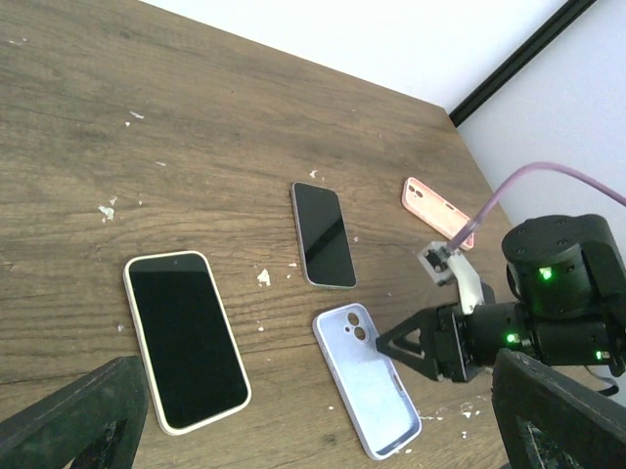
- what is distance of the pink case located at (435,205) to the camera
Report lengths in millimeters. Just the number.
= 669
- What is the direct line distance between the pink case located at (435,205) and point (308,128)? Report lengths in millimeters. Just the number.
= 259
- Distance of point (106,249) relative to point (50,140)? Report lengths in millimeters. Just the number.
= 127
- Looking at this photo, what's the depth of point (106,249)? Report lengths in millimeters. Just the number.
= 336
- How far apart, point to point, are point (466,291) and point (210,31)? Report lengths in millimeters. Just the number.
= 539
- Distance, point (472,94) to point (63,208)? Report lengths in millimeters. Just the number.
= 910
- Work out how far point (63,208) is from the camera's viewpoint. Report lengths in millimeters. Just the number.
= 335
